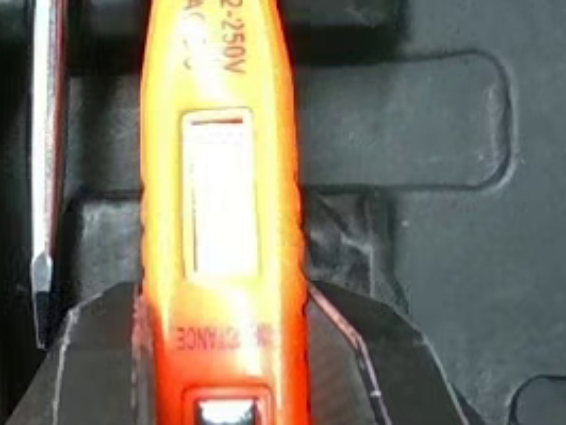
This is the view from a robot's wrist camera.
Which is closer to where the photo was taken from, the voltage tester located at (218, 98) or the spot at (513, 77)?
The voltage tester located at (218, 98).
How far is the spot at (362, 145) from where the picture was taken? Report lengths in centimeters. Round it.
12 cm.
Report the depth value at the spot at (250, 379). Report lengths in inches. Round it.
3 in.
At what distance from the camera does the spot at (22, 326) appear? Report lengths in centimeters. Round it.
11 cm.
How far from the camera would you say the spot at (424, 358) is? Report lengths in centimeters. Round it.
8 cm.
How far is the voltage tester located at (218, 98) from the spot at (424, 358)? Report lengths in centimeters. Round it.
4 cm.
